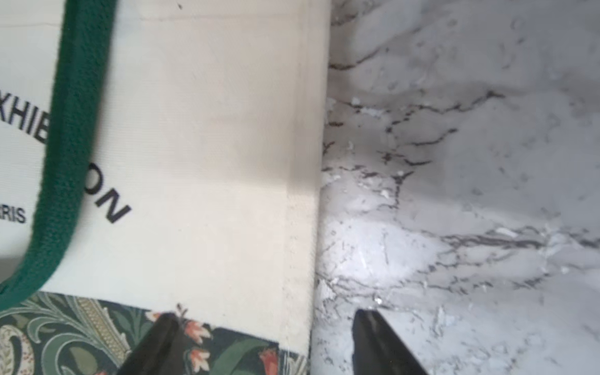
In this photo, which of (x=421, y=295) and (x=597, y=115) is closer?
(x=597, y=115)

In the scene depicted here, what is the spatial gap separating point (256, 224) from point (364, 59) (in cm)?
6.9

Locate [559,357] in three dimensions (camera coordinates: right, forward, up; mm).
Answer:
(93, 146, -56)

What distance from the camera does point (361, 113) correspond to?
0.13m

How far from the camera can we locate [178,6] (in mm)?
115

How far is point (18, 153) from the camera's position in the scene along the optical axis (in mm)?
149

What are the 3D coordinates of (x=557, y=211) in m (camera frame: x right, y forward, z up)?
(0.085, 0.128, -0.006)

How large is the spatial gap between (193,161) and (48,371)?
0.484 feet

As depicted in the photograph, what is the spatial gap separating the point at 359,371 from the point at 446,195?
66 millimetres

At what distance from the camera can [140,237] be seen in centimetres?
14.2

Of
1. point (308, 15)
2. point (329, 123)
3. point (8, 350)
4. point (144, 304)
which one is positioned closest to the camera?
point (308, 15)

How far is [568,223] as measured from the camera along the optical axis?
12.9 cm

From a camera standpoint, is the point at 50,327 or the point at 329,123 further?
the point at 50,327

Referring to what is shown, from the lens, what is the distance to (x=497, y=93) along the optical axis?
0.389ft

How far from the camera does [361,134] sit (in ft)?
0.43

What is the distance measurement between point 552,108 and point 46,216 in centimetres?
18.3

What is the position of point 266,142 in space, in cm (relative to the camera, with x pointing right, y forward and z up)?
(-1.2, 12.3, 1.6)

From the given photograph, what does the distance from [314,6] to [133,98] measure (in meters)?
0.07

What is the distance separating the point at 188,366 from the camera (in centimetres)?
16.2

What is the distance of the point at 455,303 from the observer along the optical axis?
14.7 centimetres

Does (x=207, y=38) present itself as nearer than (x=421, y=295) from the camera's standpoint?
Yes

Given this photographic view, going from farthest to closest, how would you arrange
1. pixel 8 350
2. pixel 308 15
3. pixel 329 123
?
1. pixel 8 350
2. pixel 329 123
3. pixel 308 15
